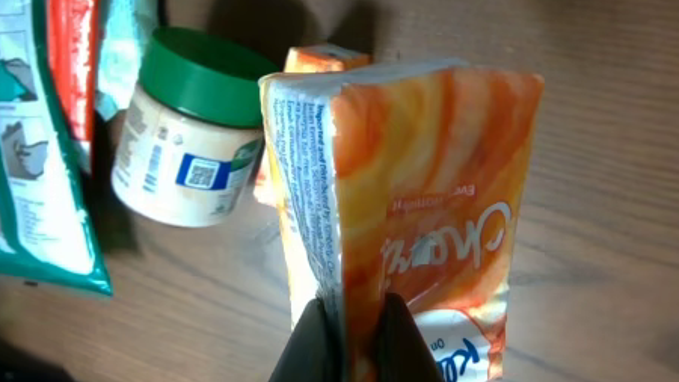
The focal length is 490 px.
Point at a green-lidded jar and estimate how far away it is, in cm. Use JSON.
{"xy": [192, 138], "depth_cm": 21.8}
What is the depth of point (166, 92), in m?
0.213
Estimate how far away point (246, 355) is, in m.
0.327
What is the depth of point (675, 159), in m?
0.226
